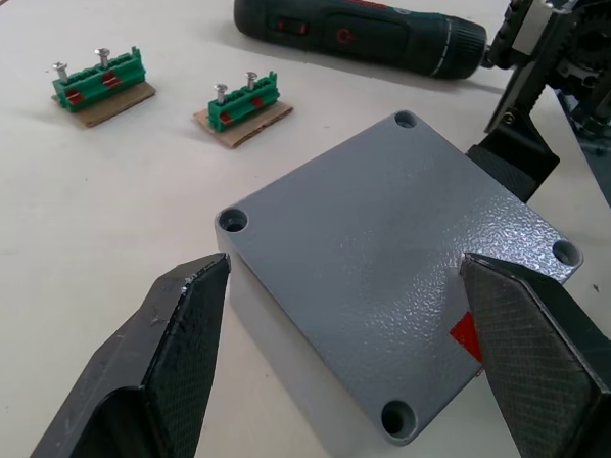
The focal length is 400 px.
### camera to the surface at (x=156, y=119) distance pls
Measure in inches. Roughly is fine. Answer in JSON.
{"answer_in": 8}

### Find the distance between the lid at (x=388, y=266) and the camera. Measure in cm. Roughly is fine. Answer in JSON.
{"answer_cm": 11}

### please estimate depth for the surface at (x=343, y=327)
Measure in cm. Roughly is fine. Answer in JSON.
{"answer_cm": 10}

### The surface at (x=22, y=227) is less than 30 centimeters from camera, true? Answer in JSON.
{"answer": true}

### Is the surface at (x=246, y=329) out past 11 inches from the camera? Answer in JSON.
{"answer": false}

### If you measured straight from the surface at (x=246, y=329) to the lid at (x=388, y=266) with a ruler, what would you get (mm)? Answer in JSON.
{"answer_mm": 65}

